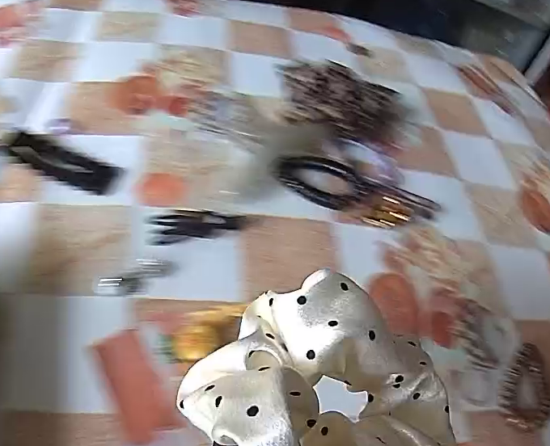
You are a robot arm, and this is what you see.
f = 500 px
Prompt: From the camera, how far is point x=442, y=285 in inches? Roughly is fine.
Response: 13 in

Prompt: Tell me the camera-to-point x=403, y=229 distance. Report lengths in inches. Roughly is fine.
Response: 14 in

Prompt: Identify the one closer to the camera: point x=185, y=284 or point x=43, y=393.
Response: point x=43, y=393

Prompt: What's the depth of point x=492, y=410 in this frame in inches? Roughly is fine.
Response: 11 in

